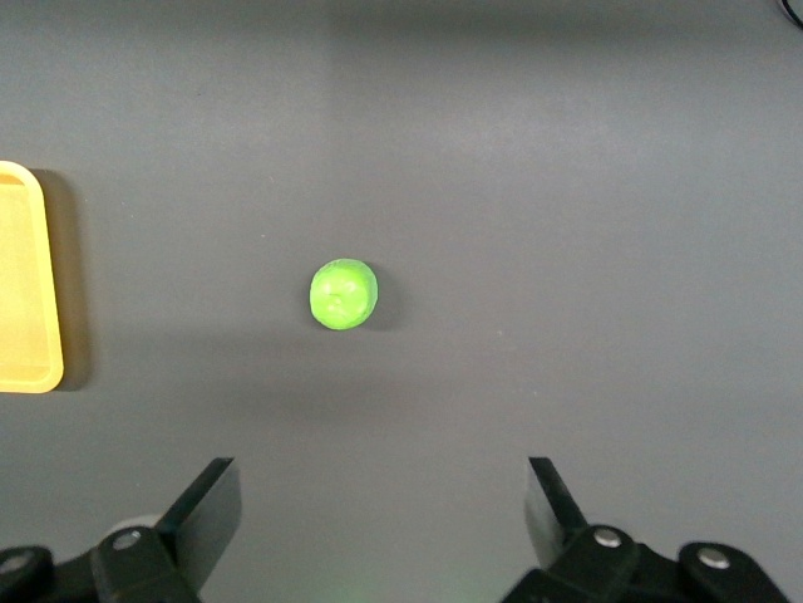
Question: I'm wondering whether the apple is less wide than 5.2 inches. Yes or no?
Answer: Yes

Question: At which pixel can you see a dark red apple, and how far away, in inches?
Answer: Not visible

